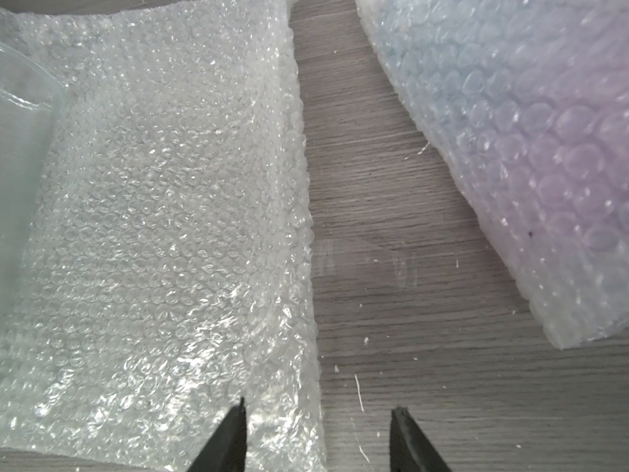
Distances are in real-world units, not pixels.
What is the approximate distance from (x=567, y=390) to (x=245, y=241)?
0.179 m

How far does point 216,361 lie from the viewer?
177 mm

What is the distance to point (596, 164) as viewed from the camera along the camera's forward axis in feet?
0.277

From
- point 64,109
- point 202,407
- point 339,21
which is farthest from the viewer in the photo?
point 64,109

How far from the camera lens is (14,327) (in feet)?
0.704

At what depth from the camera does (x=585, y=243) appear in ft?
0.289

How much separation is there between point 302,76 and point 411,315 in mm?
159

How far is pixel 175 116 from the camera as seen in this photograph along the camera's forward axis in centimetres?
22.5

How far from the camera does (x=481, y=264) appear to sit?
6.24 inches

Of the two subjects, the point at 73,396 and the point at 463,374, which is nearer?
the point at 463,374

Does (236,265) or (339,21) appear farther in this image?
(339,21)

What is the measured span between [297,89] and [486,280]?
15.9cm

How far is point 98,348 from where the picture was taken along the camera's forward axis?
0.195 meters

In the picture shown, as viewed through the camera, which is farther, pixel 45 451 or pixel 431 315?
pixel 45 451

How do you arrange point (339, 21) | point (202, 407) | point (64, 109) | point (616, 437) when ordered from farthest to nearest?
point (64, 109) > point (339, 21) > point (202, 407) > point (616, 437)

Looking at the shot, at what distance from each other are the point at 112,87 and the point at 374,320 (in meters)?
0.252

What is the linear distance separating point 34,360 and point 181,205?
13.4cm

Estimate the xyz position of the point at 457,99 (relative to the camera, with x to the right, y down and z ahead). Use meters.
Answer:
(0.058, -0.052, 0.125)

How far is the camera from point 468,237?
163 millimetres

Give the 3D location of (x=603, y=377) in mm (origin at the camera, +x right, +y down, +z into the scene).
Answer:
(132, 60, 135)

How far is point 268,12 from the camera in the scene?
0.755 ft

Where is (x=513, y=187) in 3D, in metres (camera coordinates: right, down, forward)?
(0.071, -0.016, 0.107)
